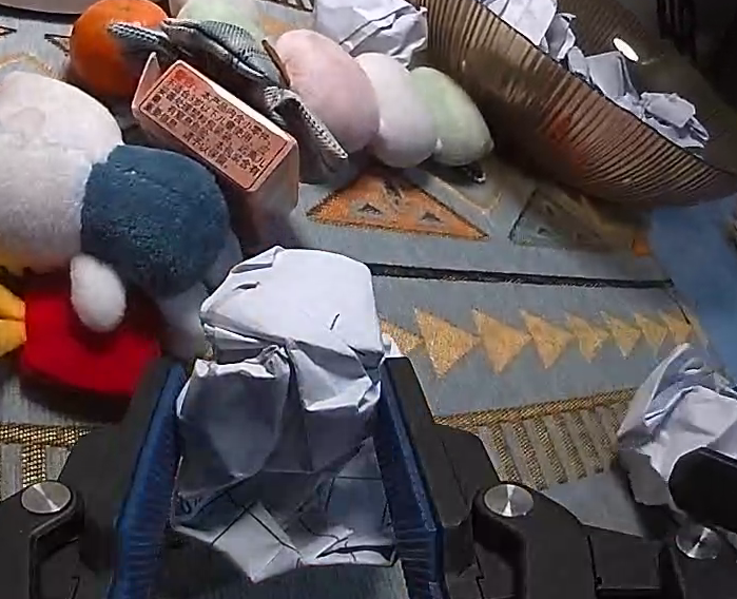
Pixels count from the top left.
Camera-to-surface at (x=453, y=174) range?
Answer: 11.6 inches or so.
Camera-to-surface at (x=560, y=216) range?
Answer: 12.7 inches or so.
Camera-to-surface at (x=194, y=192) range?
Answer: 5.8 inches or so.
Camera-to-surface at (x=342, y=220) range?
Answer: 9.2 inches or so.
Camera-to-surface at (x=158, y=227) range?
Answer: 5.5 inches or so.
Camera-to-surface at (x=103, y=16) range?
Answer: 7.6 inches or so.
